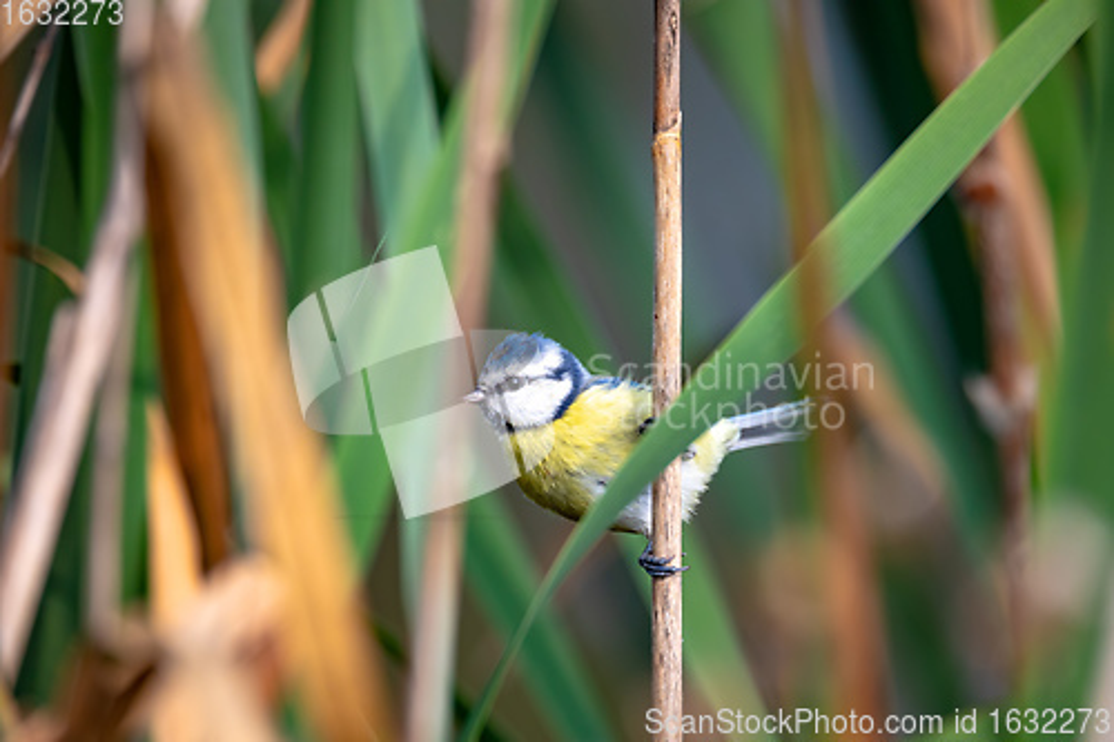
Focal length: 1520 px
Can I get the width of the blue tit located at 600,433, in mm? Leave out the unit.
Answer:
47
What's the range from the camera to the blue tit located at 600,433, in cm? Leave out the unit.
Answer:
50
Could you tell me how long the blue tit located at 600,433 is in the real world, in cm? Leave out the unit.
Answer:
11
